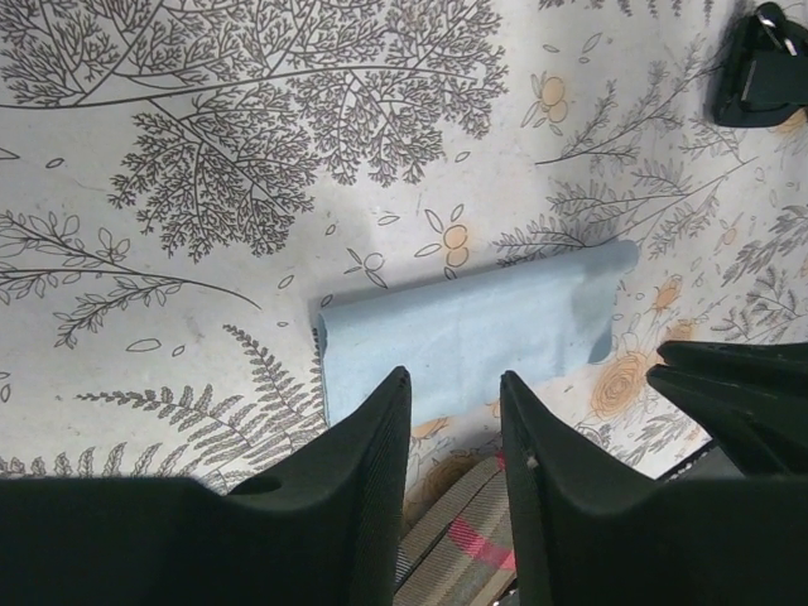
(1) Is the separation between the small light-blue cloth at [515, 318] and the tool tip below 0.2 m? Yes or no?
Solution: Yes
